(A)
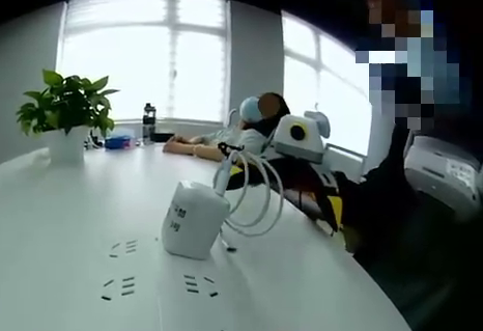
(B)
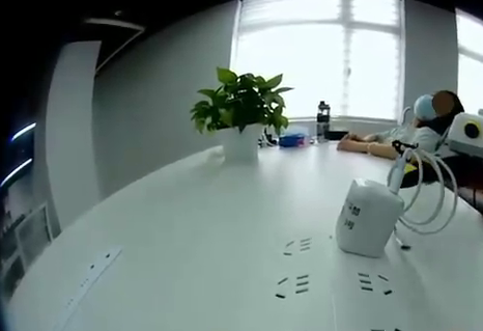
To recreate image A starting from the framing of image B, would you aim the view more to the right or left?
right
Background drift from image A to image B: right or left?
right
